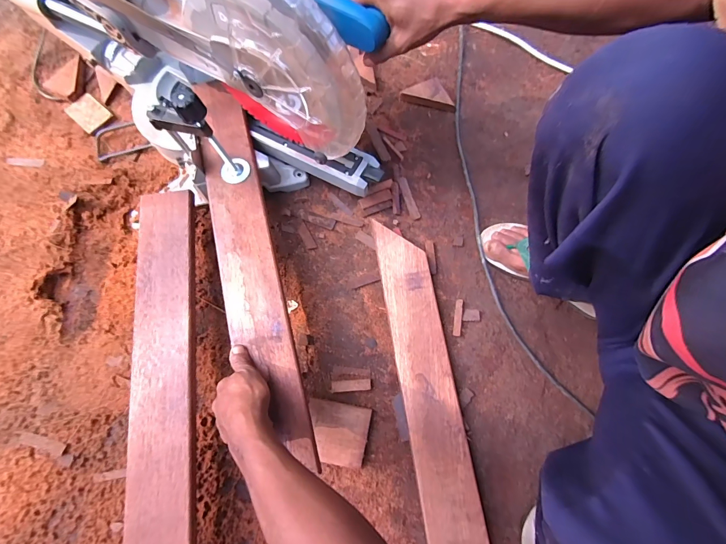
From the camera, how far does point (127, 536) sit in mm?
433

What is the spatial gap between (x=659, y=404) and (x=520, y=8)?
0.420 metres

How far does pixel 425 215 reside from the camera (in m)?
0.652

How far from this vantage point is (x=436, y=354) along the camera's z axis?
1.835 ft

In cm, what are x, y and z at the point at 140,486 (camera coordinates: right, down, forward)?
(-30.1, 29.0, 45.1)

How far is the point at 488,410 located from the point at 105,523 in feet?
2.045

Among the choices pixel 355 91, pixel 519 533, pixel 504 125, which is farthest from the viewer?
pixel 504 125

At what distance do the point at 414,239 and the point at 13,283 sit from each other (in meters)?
0.750

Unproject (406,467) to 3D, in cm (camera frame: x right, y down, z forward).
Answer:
(7.1, 31.5, 53.7)

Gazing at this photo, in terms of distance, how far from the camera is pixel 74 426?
54.1 centimetres

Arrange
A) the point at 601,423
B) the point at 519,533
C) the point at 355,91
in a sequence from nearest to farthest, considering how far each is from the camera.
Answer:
1. the point at 601,423
2. the point at 355,91
3. the point at 519,533

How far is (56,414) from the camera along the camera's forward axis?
0.548m

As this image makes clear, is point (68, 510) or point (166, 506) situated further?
point (68, 510)

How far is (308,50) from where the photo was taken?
15.93 inches

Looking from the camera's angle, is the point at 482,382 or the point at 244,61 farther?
the point at 482,382

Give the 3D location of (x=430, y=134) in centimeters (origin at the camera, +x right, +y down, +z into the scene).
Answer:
(14.1, -28.7, 69.7)

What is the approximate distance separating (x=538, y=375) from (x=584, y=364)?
0.270 feet

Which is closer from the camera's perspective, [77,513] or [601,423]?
[601,423]

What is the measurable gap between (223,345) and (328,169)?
0.364 m

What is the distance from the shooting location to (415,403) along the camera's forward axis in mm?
539

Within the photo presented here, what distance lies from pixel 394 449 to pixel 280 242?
412 mm

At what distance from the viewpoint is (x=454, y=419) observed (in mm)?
528

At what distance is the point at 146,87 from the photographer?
0.647 meters
